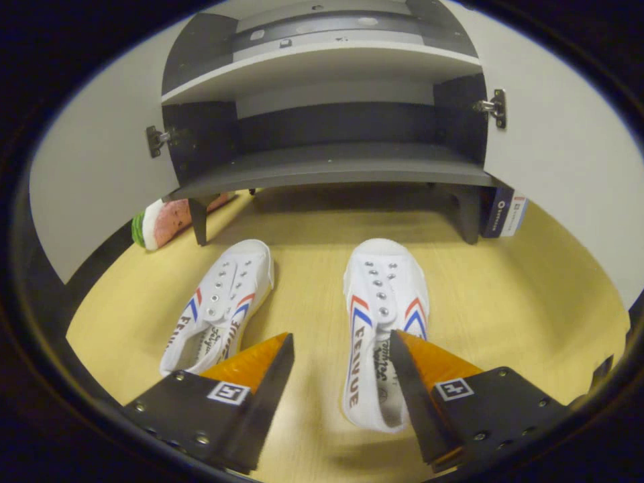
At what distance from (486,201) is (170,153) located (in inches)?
20.34

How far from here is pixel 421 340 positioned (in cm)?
11.5

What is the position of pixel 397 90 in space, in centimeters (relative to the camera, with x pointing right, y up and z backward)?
(16.5, 40.6, -36.4)

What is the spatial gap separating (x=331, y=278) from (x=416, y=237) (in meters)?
0.15

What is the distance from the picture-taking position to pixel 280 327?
21.8 cm

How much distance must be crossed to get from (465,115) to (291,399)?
0.48 metres

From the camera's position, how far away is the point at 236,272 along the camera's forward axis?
0.743 ft

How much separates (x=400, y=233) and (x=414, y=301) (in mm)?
174

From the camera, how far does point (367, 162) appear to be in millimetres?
276

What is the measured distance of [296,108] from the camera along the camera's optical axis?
0.43 m

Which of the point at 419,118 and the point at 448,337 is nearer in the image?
the point at 448,337

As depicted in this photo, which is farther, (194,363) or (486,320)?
(486,320)

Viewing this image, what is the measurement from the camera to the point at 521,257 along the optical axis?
23.0 cm

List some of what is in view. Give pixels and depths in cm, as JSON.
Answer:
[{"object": "wooden floor", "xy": [513, 288], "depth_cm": 19.3}, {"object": "shoe cabinet", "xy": [332, 168], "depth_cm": 26.3}]

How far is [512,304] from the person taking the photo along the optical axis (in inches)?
6.93

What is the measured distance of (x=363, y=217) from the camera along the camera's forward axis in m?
0.38

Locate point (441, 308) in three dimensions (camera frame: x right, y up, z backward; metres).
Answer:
(0.131, -0.084, -0.202)

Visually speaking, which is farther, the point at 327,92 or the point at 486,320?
the point at 327,92
